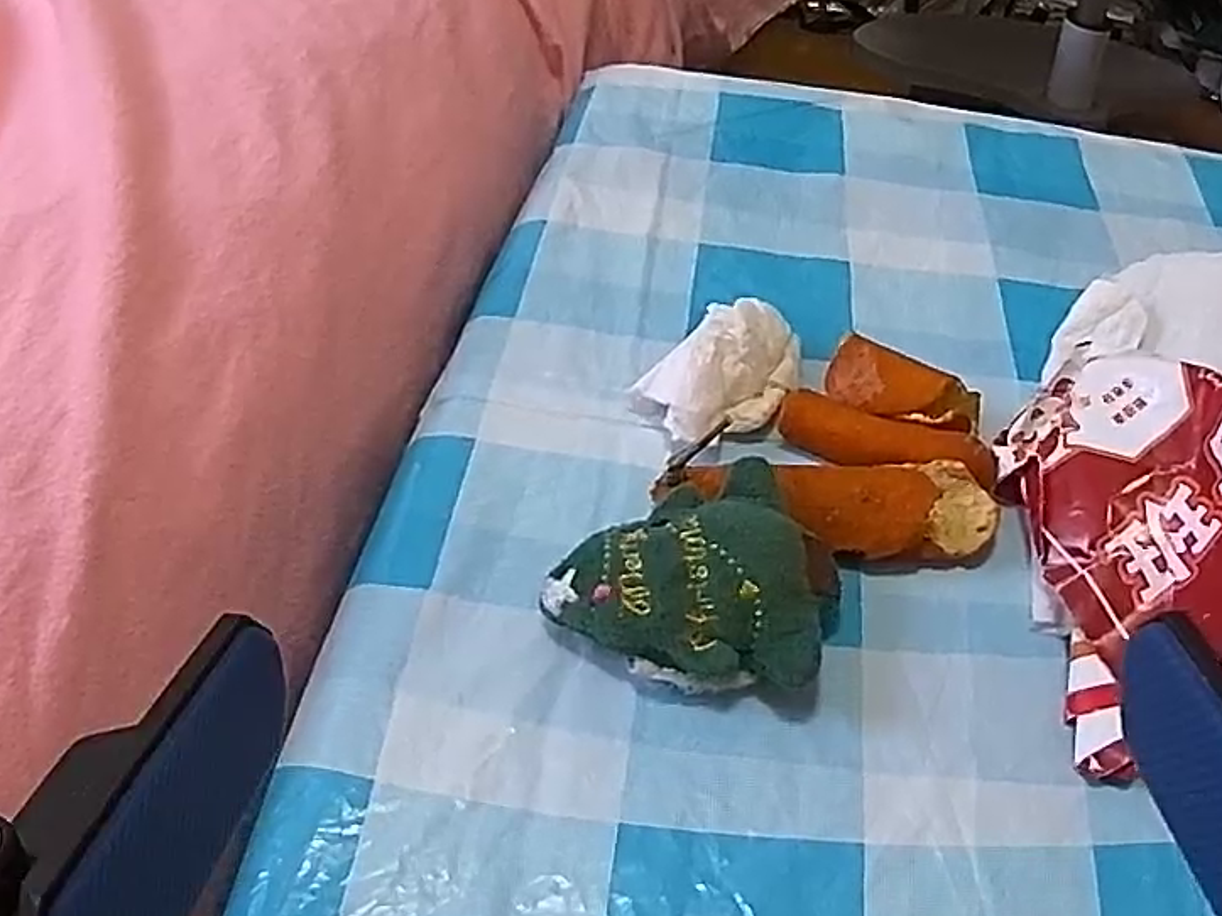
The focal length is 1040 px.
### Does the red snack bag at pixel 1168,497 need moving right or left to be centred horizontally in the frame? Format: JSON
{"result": "left"}

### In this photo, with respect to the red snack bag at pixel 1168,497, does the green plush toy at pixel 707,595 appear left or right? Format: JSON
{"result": "left"}

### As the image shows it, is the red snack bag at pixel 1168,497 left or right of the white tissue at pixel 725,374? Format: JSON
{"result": "right"}

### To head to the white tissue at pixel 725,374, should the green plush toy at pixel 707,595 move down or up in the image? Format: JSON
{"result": "up"}

